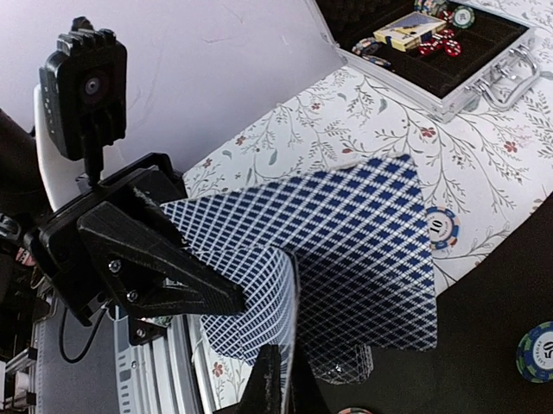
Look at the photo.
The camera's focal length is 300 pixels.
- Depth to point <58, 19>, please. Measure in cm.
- 28.4cm
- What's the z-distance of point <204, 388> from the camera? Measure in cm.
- 25.7cm
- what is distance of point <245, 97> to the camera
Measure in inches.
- 18.5in
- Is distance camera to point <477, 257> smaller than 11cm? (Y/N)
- N
